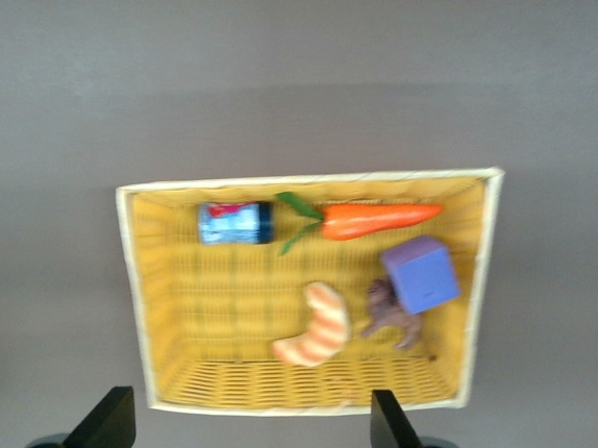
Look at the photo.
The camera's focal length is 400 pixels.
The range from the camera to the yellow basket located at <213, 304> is 51.3cm.
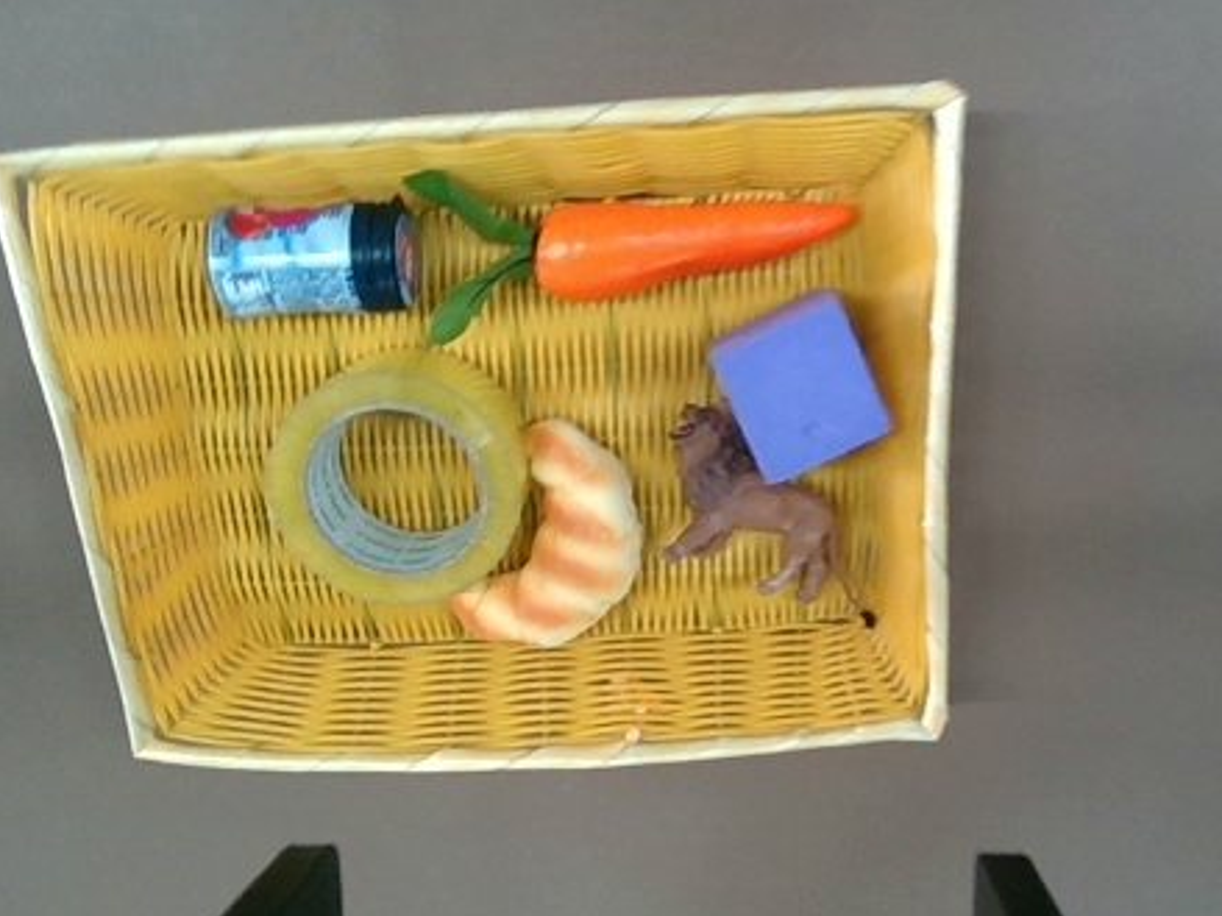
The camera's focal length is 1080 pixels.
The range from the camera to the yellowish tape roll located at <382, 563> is 49.9cm.
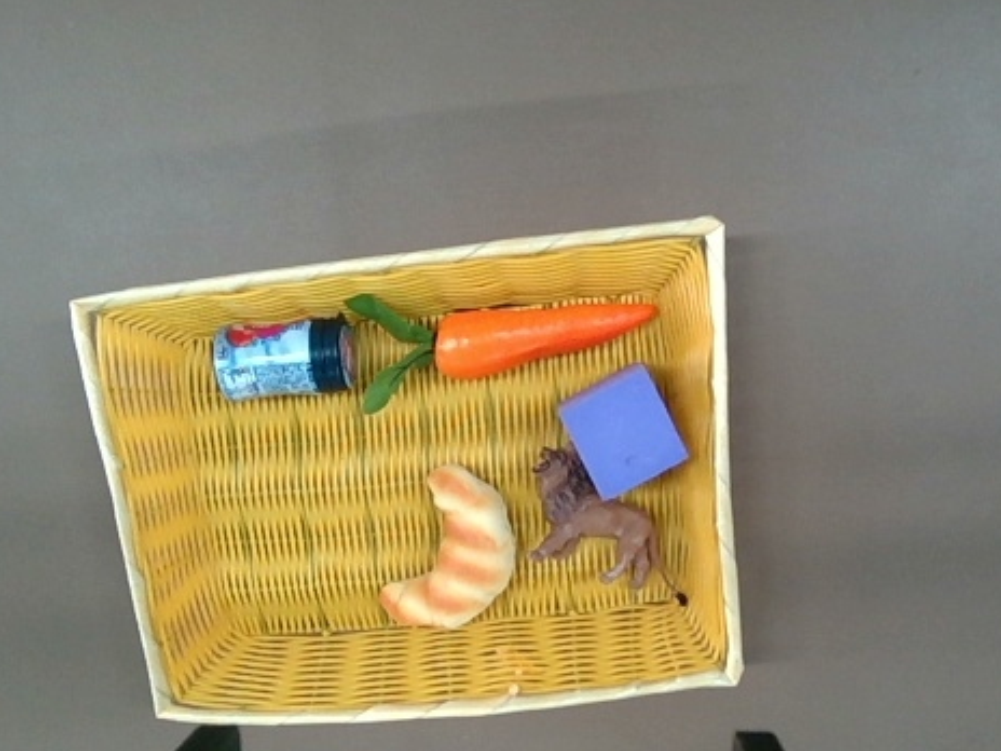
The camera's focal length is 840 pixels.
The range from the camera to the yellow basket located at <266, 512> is 58.1cm.
